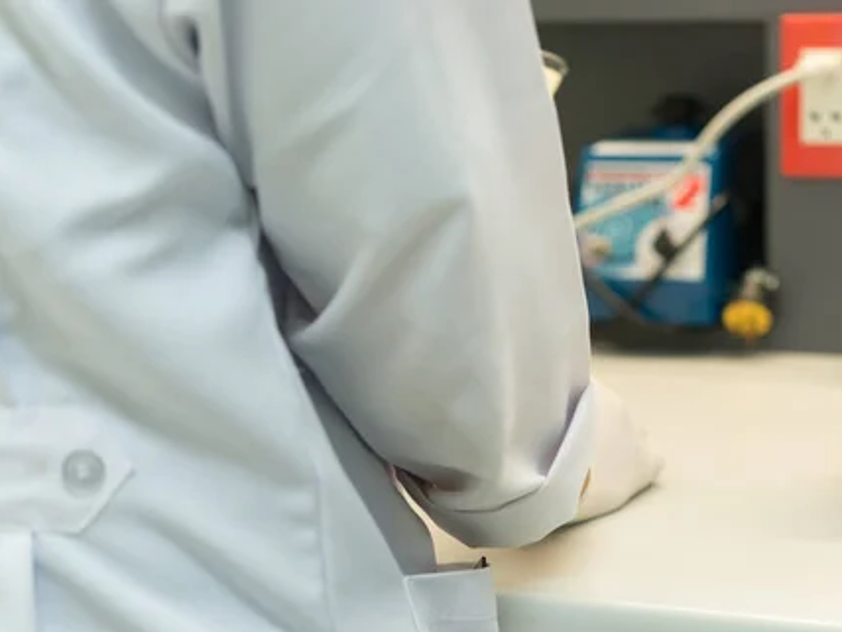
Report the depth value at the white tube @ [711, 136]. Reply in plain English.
The white tube @ [711, 136] sits 1.89 meters from the camera.
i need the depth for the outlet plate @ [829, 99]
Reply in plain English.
Looking through the camera, the outlet plate @ [829, 99] is about 1.85 meters away.
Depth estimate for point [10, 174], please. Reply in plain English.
The distance from the camera to point [10, 174] is 1.25 meters.
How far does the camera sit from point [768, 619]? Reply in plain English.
The camera sees point [768, 619] at a depth of 1.35 meters.
